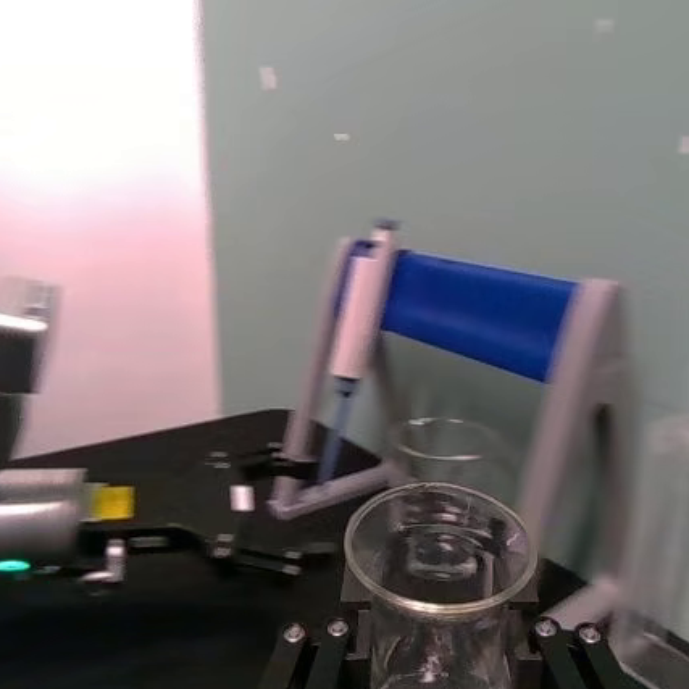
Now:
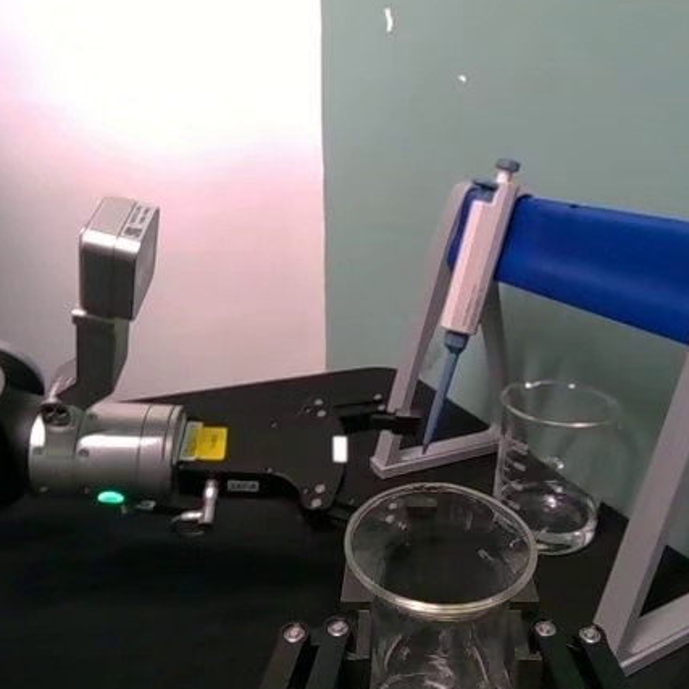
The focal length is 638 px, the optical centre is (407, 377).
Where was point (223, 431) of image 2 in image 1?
[126, 490]
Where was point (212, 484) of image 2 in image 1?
[117, 543]
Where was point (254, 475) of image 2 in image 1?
[156, 530]
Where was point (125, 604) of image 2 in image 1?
[24, 674]
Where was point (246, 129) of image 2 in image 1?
[126, 179]
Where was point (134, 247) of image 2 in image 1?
[40, 327]
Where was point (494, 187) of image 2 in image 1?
[376, 245]
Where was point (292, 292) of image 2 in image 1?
[181, 338]
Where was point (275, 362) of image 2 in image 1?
[165, 409]
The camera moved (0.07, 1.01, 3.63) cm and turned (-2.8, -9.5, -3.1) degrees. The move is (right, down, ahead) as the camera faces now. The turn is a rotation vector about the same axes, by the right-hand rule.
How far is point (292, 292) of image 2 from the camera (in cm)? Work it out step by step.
In image 1: (181, 338)
Lens distortion: small
With the camera's turn undone = (181, 338) rotated by (2.8, 9.5, 3.1) degrees = (297, 300)
Disparity in y = 300 − 292 = 8 px, too small to triangulate
Depth by eye ≈ 111.6 cm
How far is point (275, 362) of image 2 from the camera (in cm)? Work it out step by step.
In image 1: (165, 409)
Lens distortion: small
With the camera's turn undone = (165, 409) rotated by (2.8, 9.5, 3.1) degrees = (279, 367)
Disparity in y = 367 − 362 = 5 px, too small to triangulate
Depth by eye ≈ 115.4 cm
